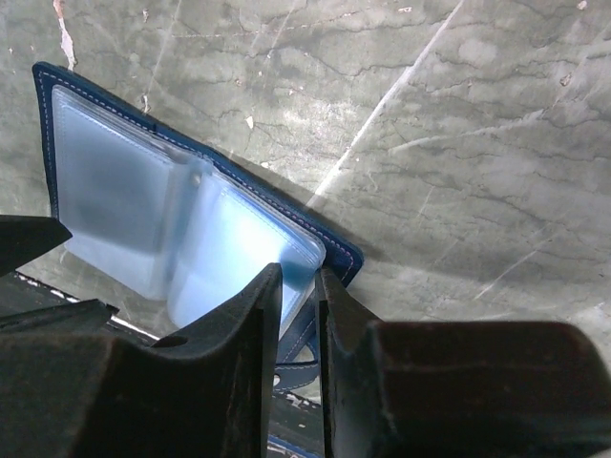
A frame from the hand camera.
Along the camera's viewing axis, the spot at pixel [265, 109] is 0.139 metres out.
The estimated depth of the spot at pixel [77, 71] from the camera is 0.156 metres.
Comparing the spot at pixel [290, 74] with the spot at pixel [372, 285], the object at greater depth is the spot at pixel [372, 285].
The camera depth at the spot at pixel [330, 80] is 0.125 metres.
By my estimate, the spot at pixel [571, 175] is 0.117 metres from the camera.
Relative to the camera, the spot at pixel [447, 190] sits at a depth of 0.133 metres.
